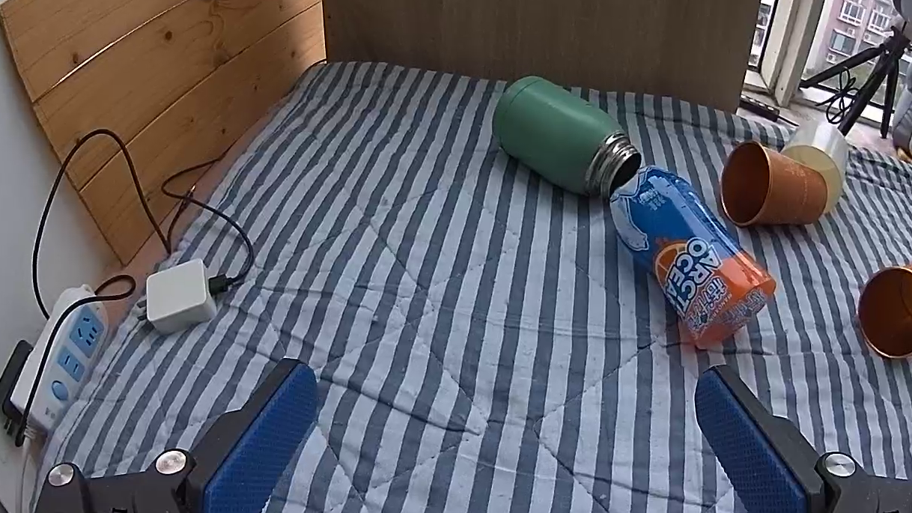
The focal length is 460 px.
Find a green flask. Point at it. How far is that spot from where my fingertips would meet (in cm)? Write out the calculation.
Where the fingertips would meet: at (504, 346), depth ≈ 13.1 cm
Green flask: at (548, 128), depth ≈ 37.0 cm
Forward = object depth - fingertip depth = 37.0 - 13.1 = 23.9 cm
Right of the fingertips ≈ 3.5 cm
Down from the fingertips ≈ -11.5 cm
Distance = √(forward² + right² + down²) = √(23.9² + 3.5² + (-11.5)²) = 26.8 cm
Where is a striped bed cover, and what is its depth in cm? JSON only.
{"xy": [506, 486], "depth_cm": 21.7}
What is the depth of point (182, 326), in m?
0.27
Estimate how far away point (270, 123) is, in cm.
46.3
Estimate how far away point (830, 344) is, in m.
0.28
